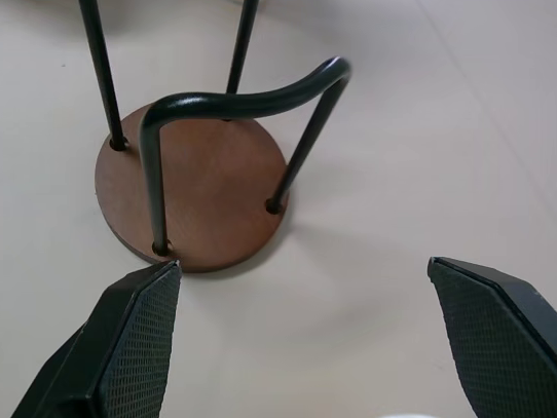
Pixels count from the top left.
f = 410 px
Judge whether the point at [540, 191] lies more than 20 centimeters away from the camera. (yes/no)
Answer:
yes
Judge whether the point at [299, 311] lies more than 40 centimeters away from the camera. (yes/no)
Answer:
no
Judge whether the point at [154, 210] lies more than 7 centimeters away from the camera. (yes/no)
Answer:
yes
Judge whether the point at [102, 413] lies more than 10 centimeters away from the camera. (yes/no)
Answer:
no
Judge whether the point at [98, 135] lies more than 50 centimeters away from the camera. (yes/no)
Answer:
no
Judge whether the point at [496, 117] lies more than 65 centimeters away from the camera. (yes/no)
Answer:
no
